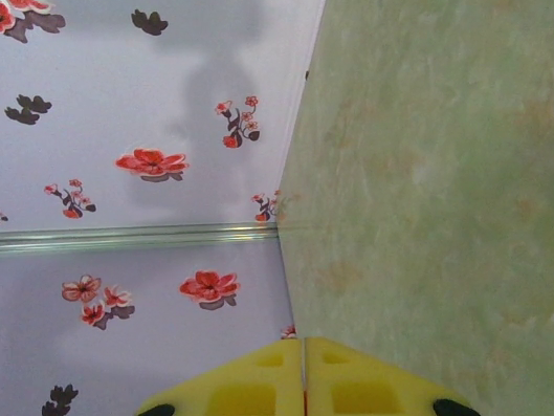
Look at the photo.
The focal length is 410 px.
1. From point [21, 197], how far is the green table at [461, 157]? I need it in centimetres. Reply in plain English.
It's about 74.9 cm.
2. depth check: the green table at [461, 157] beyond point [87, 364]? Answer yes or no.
No
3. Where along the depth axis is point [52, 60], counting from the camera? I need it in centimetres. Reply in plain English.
It's about 53.4 cm away.
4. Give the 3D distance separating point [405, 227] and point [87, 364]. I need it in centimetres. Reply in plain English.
They're about 63.6 cm apart.
